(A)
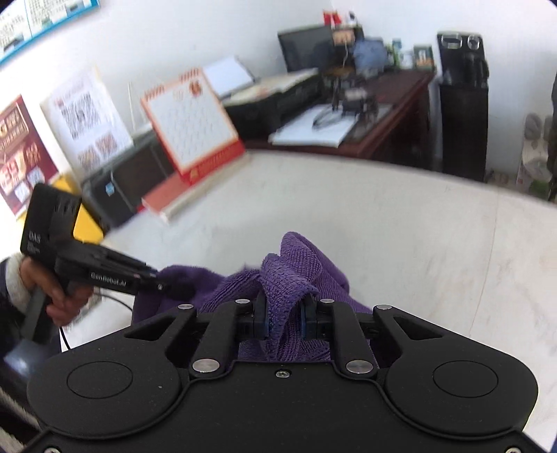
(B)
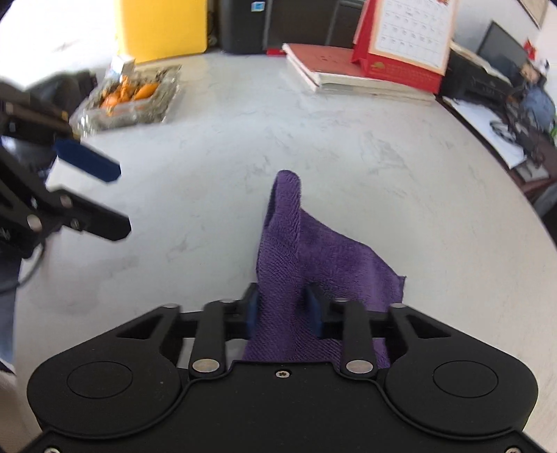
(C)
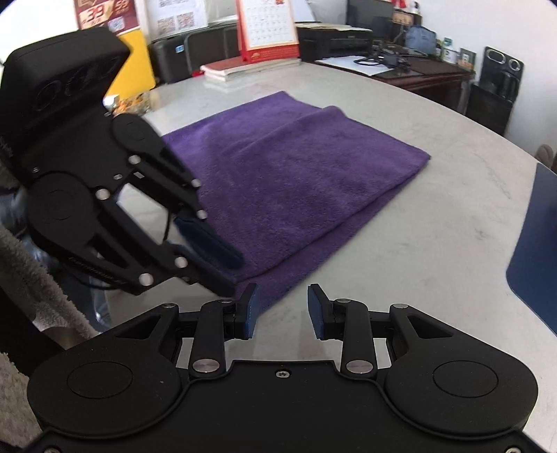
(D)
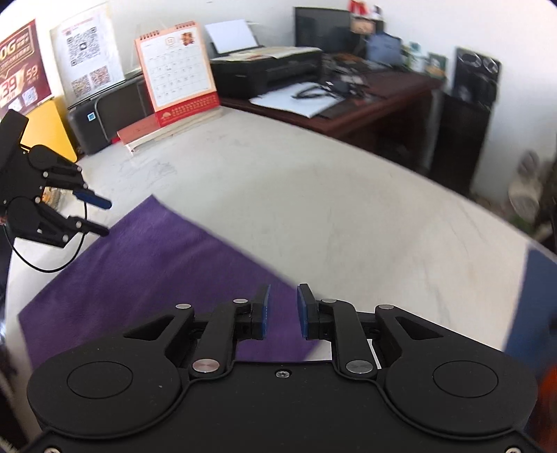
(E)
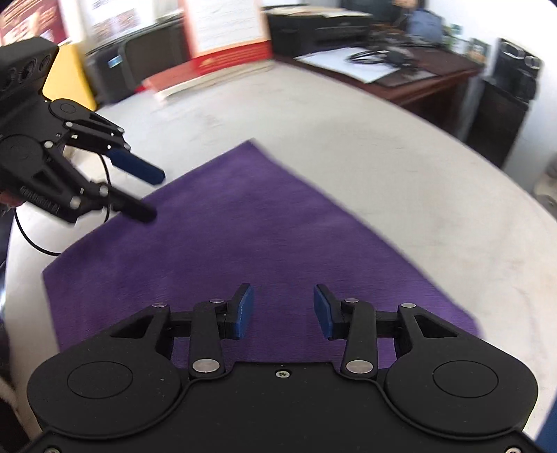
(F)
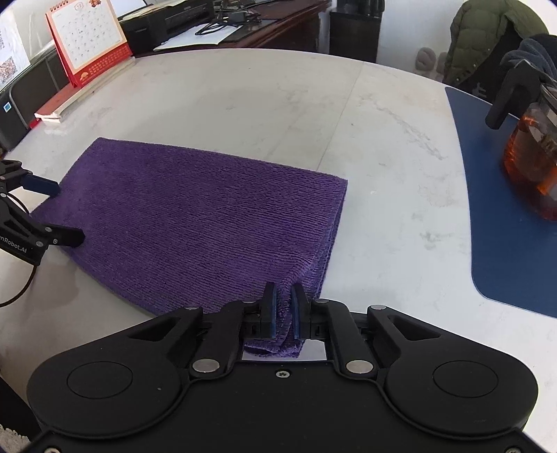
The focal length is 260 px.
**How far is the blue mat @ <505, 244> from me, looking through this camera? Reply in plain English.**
17.8 centimeters from the camera.

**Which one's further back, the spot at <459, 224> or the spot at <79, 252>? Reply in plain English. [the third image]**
The spot at <459, 224> sits farther back.

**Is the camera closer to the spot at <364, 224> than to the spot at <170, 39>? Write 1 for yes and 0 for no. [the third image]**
1

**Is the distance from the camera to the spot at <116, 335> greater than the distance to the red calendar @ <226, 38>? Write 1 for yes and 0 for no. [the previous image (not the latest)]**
0

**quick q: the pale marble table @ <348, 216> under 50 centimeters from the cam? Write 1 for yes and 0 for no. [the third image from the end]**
1

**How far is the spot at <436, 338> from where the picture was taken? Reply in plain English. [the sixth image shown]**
The spot at <436, 338> sits about 6.2 centimeters away.

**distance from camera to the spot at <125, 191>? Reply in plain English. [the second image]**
21.7 centimeters, roughly.

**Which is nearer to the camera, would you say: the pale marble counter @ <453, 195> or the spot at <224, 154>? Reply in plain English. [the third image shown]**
That would be the pale marble counter @ <453, 195>.

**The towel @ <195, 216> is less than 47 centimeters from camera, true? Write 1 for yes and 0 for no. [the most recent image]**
1

